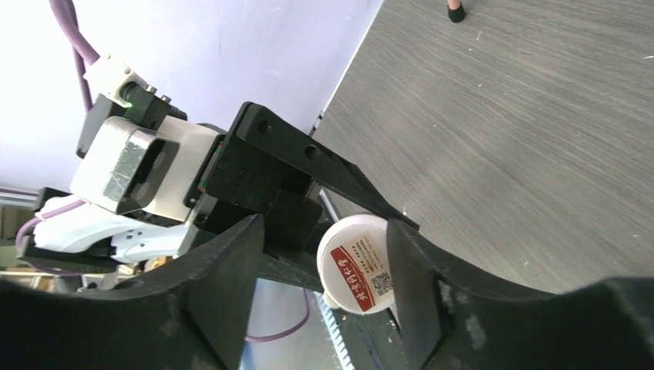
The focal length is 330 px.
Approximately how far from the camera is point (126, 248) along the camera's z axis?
0.462 meters

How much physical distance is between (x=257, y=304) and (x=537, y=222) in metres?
0.631

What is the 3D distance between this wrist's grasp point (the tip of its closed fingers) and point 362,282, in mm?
40

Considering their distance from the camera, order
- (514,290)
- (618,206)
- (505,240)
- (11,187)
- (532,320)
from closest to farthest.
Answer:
1. (532,320)
2. (514,290)
3. (618,206)
4. (505,240)
5. (11,187)

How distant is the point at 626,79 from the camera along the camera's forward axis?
27.7 cm

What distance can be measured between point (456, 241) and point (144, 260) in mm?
428

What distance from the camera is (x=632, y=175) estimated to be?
0.263 metres

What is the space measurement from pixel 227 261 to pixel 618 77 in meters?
0.352

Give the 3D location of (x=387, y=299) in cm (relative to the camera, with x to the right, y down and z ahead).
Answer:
(2.9, 5.7, 16.6)

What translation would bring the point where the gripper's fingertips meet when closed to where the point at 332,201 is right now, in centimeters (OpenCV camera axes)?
(1.0, 1.1, 45.4)

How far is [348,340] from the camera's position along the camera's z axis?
49.6 cm

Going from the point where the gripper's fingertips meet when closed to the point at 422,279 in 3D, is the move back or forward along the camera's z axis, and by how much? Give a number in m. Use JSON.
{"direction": "back", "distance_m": 0.061}

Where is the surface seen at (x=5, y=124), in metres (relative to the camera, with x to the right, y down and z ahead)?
(-0.567, -0.108, 0.578)

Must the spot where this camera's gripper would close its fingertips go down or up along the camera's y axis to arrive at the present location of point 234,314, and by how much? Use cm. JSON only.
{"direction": "down", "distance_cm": 2.4}

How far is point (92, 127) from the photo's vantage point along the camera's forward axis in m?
0.166

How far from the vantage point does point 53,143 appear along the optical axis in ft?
2.049

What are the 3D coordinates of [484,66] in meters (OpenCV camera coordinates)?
(0.184, -0.142, 0.392)

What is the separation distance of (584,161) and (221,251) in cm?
32.4

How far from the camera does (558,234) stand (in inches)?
11.72

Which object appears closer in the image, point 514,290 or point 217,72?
point 514,290

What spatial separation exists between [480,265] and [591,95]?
190 mm

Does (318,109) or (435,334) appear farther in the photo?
(318,109)

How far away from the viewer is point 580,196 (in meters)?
0.289

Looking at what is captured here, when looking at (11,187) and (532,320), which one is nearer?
(532,320)

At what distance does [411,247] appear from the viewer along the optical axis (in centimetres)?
10.3

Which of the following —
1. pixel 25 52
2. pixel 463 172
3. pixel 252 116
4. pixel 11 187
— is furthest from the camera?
pixel 11 187

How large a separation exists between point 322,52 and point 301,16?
8.3cm
